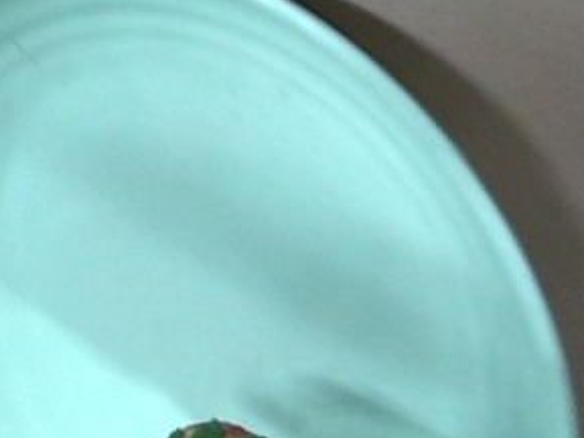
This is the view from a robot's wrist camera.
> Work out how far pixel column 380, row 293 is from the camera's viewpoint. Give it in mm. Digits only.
166
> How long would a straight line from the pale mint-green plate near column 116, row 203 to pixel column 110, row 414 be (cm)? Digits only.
6.3
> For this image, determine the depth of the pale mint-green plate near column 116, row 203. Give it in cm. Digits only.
18.8
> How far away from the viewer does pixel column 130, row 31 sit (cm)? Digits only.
16.5
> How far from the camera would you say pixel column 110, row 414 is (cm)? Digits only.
21.2
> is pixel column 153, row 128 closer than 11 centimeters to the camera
no
